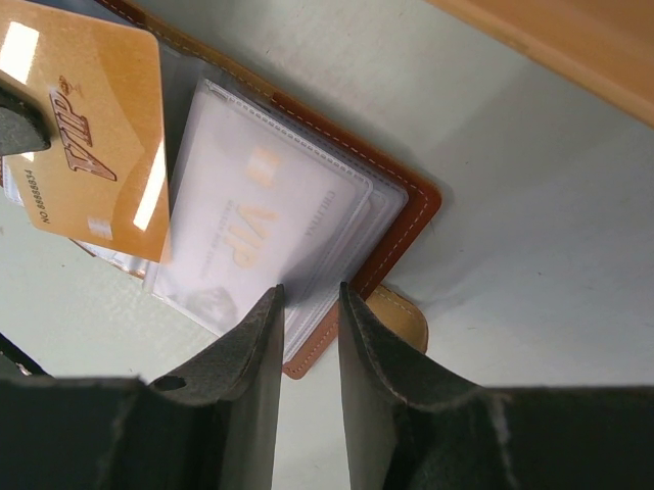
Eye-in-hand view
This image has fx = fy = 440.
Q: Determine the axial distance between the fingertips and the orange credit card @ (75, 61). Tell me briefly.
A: Approximately 2.6cm.
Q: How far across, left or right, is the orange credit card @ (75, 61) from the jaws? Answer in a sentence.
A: My estimate is 6.0cm left.
